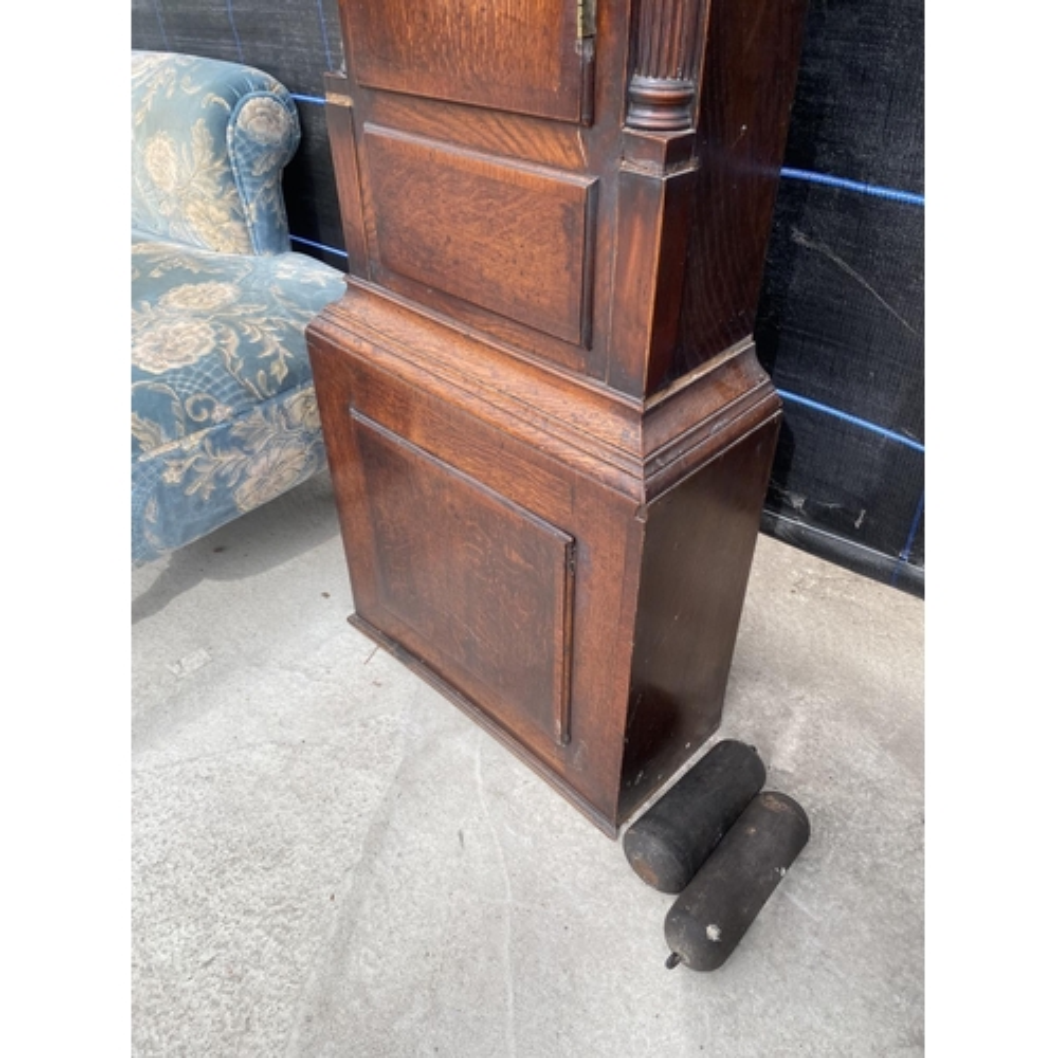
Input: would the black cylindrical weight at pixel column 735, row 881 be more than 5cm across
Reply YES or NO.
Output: YES
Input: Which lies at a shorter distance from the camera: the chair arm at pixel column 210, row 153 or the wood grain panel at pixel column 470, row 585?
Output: Going with the wood grain panel.
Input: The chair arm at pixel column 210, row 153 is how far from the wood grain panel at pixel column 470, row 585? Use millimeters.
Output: I'd say 779mm.
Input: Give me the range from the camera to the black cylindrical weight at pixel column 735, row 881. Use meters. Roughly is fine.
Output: Roughly 1.18m.
